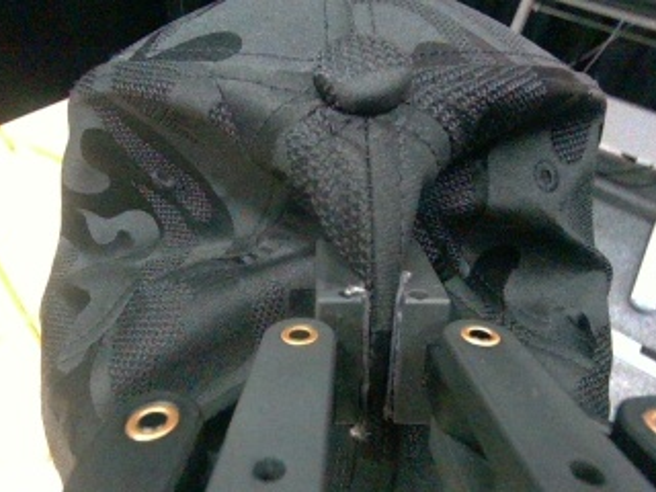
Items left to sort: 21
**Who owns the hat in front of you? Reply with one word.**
Unknown

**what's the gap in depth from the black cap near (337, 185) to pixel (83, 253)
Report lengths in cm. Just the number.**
4.5

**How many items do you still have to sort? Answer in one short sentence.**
I still have 21 items to sort.

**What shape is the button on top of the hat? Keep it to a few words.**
Round and domed

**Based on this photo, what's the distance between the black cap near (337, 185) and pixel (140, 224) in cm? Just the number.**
7.0

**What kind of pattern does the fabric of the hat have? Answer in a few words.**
A dark camouflage pattern

